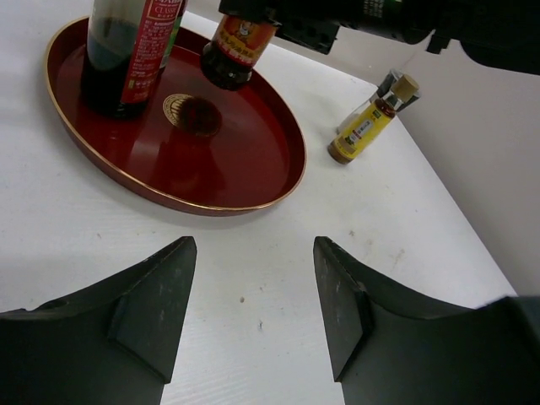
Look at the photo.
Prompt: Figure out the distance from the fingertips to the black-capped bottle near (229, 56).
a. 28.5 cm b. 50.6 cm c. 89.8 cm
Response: a.

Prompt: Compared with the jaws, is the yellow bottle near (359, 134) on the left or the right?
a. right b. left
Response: a.

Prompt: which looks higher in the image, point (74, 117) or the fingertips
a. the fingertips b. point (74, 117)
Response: b.

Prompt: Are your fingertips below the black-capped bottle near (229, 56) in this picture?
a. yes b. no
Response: a.

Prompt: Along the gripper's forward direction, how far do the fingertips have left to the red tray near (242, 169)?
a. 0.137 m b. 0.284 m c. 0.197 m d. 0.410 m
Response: c.

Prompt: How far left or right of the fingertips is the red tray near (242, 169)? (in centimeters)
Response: left by 2.0 cm

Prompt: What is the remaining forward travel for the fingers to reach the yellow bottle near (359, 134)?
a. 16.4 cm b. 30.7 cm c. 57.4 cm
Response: b.

